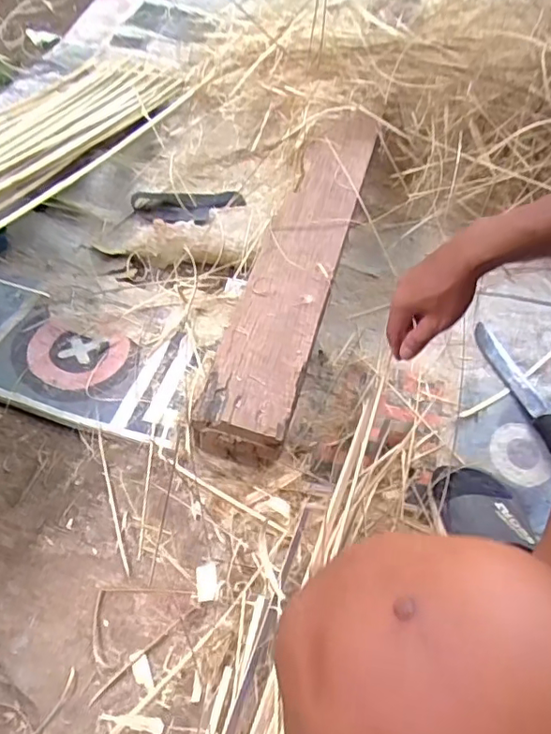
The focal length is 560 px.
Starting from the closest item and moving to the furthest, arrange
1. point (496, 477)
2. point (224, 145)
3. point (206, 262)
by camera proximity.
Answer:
point (496, 477)
point (206, 262)
point (224, 145)

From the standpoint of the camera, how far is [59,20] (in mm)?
1252

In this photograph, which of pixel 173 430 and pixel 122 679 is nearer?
pixel 122 679

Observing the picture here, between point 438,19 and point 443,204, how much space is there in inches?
12.44

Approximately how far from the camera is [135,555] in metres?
0.638

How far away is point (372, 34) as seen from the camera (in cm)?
94.7

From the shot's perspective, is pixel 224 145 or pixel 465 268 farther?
pixel 224 145

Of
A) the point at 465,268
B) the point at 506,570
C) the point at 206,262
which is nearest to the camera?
the point at 506,570

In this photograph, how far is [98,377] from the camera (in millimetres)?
776

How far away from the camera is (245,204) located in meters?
1.029

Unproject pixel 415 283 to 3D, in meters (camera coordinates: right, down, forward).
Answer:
(0.141, -0.084, 0.560)

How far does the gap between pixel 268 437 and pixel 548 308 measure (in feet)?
1.809

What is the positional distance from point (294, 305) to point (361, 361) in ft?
0.497

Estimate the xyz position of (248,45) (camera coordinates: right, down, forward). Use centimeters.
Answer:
(-5.4, -65.0, 112.5)

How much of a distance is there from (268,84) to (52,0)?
667 millimetres

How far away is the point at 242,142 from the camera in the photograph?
44.60 inches

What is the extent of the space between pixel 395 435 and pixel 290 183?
0.513 m

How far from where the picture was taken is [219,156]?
1.084 metres

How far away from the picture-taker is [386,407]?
2.470 ft

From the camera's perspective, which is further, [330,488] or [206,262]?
[206,262]

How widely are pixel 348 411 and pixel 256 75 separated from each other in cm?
71.9

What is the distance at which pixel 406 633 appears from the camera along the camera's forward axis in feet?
0.580

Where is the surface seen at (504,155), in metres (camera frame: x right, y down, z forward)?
(0.358, -0.330, 0.869)
